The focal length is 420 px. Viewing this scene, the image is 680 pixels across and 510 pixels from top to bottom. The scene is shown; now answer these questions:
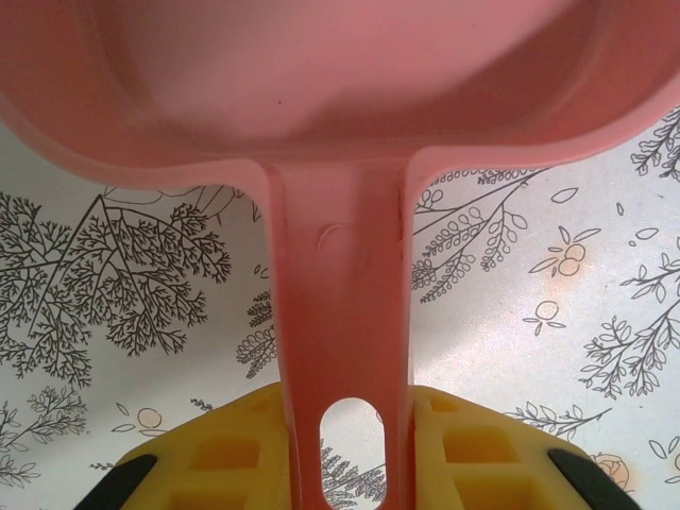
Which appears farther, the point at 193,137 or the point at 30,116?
the point at 193,137

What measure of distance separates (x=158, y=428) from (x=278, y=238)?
0.302 ft

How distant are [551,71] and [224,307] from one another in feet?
0.332

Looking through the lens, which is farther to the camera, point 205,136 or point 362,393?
point 205,136

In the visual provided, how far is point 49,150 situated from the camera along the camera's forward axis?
7.2 cm

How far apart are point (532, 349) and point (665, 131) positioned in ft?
0.206

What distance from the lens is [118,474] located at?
0.060 m

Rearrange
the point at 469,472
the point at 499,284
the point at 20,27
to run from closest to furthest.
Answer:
the point at 469,472 → the point at 20,27 → the point at 499,284

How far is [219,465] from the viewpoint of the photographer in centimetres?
7.2

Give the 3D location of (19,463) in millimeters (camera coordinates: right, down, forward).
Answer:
(-105, 67, 133)

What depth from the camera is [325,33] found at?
9.6 cm

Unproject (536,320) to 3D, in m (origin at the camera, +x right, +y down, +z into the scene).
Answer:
(0.052, 0.017, 0.111)

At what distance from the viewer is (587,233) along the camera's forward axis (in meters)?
0.105

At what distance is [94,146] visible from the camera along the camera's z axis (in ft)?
0.273

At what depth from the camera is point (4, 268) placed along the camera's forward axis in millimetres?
116

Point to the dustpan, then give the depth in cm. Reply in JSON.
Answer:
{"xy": [340, 106], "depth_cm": 10.0}

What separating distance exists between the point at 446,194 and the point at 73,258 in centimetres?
10.3

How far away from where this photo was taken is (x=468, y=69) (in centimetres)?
9.6
